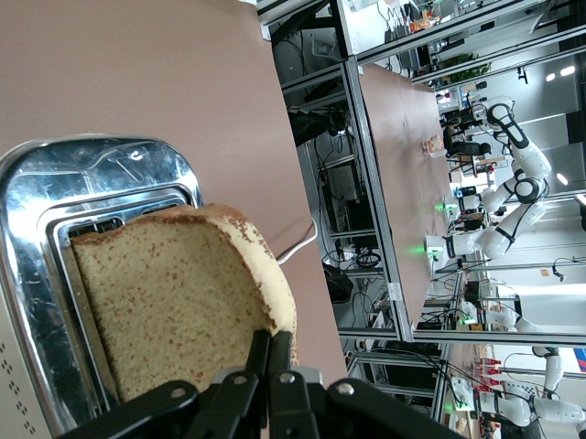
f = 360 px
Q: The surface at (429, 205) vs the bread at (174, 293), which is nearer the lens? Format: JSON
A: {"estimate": "bread at (174, 293)"}
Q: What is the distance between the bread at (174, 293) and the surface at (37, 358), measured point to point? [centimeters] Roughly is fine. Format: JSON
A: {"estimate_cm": 8}
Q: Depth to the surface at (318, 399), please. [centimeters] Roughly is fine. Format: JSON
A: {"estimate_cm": 11}
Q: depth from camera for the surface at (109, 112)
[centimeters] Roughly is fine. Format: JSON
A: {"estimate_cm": 43}
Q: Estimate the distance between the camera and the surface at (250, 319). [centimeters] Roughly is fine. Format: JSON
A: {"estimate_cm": 16}
